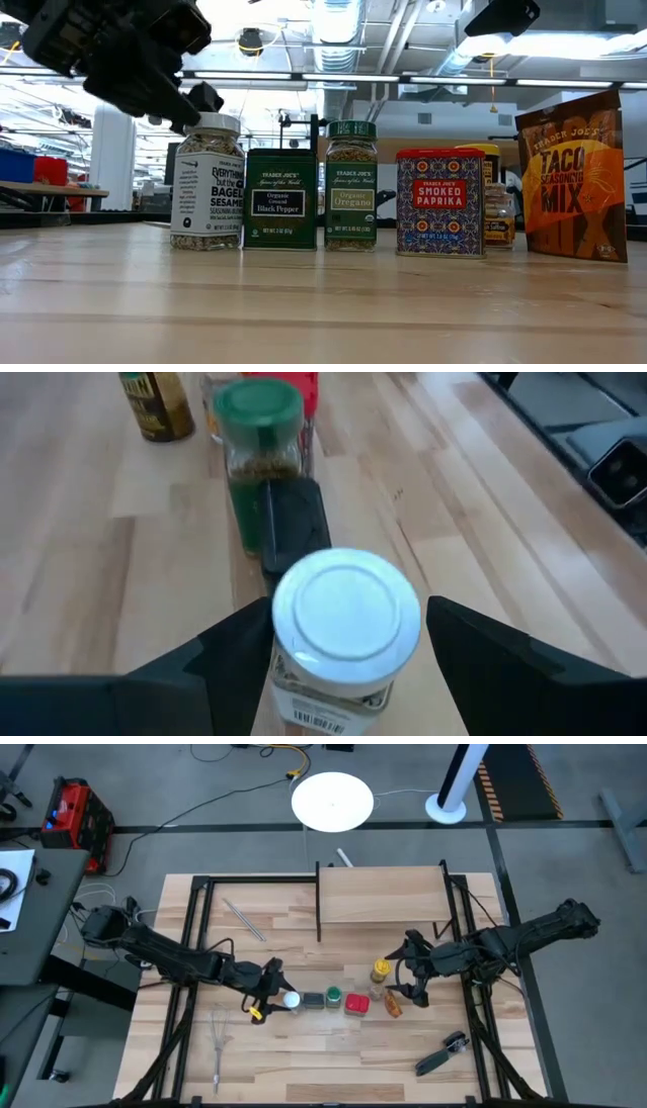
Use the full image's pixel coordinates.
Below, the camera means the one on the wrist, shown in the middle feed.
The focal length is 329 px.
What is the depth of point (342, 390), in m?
0.37
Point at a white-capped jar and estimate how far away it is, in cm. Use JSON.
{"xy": [347, 615], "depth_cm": 9.5}
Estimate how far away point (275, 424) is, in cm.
15.0
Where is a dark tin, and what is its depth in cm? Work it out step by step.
Location: (293, 523)
Endpoints: (261, 538), (327, 526)
Size in pixels = √((327 - 261)² + (538 - 526)²) = 67 px
Physical size ≈ 3.0 cm
Depth = focal length · physical size / size in pixels = 329 · 3.0 / 67 = 14.7 cm
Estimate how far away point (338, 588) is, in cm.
9.9
